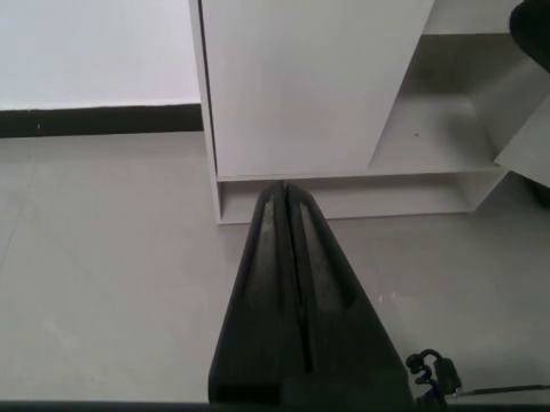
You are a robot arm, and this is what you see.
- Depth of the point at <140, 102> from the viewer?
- 65.2 cm
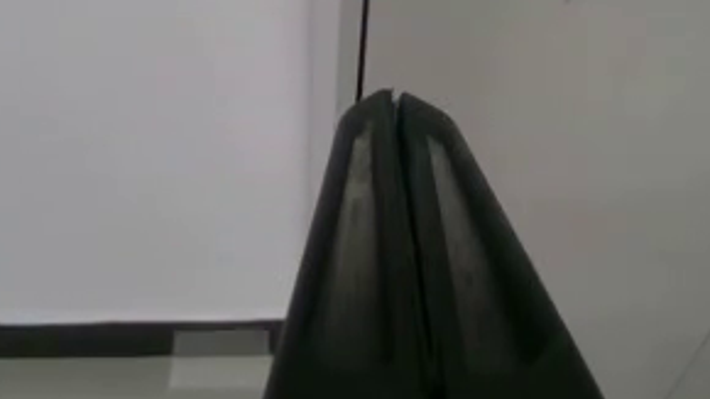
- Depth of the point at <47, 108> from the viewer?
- 60.5 cm
